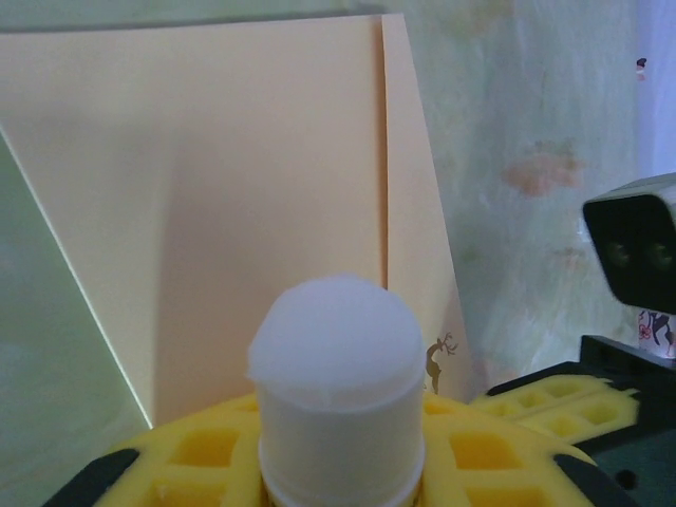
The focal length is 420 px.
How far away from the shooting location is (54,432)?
6.6 centimetres

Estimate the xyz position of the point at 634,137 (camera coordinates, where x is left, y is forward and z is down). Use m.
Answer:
(-0.354, 0.491, -0.138)

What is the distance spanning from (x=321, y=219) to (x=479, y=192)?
9.7 cm

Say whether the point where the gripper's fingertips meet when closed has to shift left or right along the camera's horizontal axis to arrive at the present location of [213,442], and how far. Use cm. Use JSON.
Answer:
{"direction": "left", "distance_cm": 2.3}

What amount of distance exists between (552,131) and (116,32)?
0.26 m

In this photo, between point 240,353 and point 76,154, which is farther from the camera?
point 240,353

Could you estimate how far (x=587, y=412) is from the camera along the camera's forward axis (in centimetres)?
12.2

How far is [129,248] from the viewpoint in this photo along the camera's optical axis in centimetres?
7.5

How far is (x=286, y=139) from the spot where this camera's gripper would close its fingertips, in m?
0.06

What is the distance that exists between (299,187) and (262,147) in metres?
0.01

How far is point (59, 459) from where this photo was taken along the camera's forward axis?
6.7 cm

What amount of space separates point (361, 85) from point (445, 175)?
5.3cm

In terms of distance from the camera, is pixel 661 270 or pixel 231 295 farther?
pixel 661 270

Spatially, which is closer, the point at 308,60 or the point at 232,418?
the point at 232,418

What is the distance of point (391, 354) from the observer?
0.05 m

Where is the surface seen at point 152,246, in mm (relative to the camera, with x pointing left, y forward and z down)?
(35, 78, -1)

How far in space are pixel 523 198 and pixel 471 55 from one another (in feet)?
0.27

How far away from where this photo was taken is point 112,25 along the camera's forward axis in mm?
72

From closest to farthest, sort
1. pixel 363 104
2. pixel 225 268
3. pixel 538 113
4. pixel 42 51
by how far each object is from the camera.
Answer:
1. pixel 42 51
2. pixel 225 268
3. pixel 363 104
4. pixel 538 113

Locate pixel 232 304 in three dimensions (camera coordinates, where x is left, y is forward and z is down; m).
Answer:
(0.023, 0.090, 0.011)

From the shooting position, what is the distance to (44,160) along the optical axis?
0.07 m

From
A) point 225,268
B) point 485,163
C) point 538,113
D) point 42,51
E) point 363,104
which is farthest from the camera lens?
point 538,113

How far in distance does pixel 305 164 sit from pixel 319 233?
0.02 m

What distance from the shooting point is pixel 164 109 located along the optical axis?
0.259ft

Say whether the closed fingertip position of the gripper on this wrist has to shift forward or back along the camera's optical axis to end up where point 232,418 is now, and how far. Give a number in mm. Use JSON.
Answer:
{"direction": "back", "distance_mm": 20}

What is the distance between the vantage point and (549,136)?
0.25 metres

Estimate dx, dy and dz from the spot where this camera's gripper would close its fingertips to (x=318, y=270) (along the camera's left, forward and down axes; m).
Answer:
(0.006, 0.014, -0.025)
